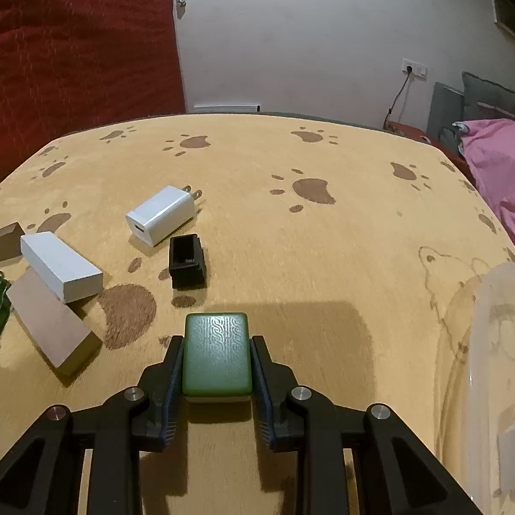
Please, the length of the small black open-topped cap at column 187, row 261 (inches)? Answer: About 1.2 inches
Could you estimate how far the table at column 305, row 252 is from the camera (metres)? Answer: About 0.169 metres
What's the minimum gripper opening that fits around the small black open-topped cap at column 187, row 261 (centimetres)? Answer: About 1.9 centimetres
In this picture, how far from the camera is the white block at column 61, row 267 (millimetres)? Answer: About 146 millimetres
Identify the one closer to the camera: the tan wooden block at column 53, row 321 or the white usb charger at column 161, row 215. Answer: The tan wooden block
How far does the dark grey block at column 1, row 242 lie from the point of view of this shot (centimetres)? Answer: About 17.9 centimetres
